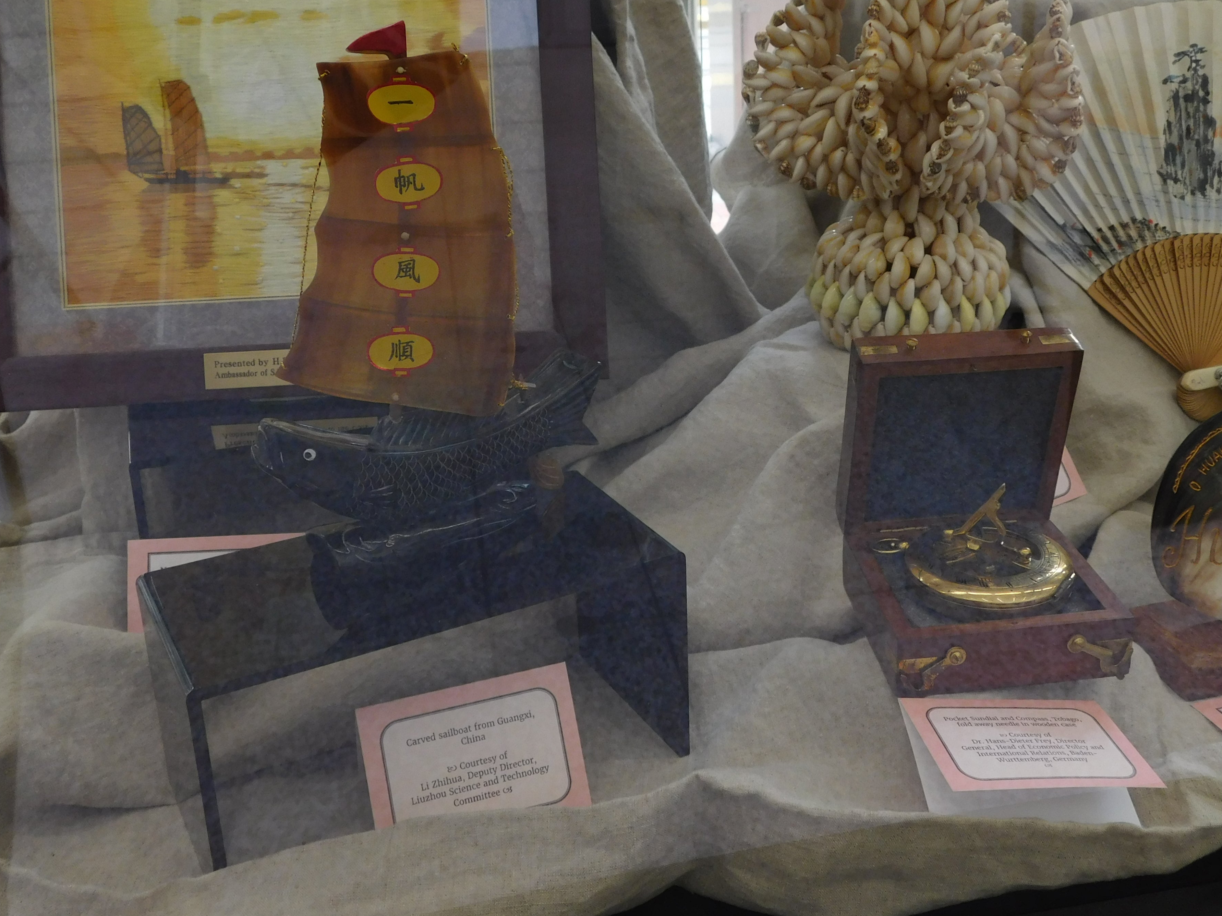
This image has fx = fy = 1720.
**how long the brass sundial dial in real life**
8.5 cm.

**The wooden box with brass hinge is how far from the camera?**
76.1 cm.

**I wonder which is bigger, the label card with pink border at column 1028, row 746 or the wooden box with brass hinge.**
The wooden box with brass hinge.

**Give me the depth of the brass sundial dial.**
72.4 cm.

**distance camera the carved sailboat sculpture at column 410, row 239**
64.1 cm.

